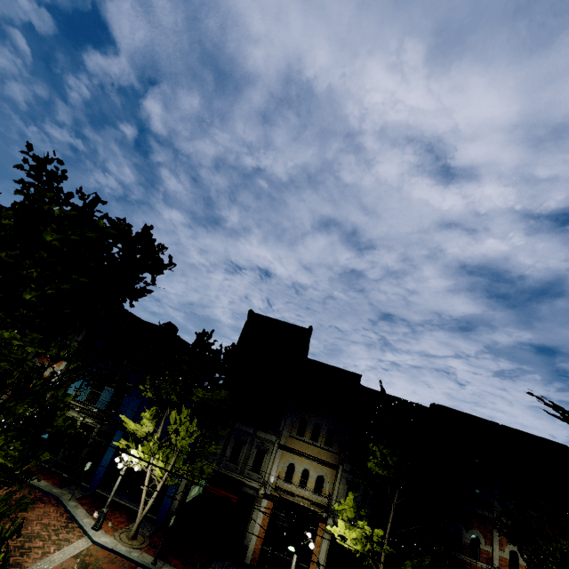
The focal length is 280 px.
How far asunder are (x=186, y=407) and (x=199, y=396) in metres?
4.58

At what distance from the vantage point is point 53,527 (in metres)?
13.7

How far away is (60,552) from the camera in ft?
40.2

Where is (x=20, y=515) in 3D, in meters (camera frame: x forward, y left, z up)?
(13.68, 12.72, -11.09)

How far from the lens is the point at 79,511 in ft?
50.5

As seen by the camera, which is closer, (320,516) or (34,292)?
(34,292)

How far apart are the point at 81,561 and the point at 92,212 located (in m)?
16.8

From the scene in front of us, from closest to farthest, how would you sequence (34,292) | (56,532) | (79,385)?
(34,292), (56,532), (79,385)

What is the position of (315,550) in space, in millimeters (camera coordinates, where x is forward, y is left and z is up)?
(16516, -1781, -15458)

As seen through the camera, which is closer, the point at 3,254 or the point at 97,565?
the point at 3,254

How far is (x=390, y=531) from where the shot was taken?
14.1 meters

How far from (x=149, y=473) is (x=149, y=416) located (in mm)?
3598

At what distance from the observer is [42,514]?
1433 centimetres

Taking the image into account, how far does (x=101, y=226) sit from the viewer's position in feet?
9.64

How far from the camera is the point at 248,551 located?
1653 centimetres

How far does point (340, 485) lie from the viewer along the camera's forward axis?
17.9 metres

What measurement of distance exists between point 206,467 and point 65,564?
21.8ft

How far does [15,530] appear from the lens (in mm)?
2967

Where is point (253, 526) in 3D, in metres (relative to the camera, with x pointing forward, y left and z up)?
(17.27, 1.86, -14.70)

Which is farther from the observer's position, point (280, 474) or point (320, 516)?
point (280, 474)

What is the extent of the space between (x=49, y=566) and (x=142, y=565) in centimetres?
376

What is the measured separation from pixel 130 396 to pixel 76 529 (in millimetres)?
7883

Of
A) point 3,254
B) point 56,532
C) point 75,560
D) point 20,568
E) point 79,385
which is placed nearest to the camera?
point 3,254
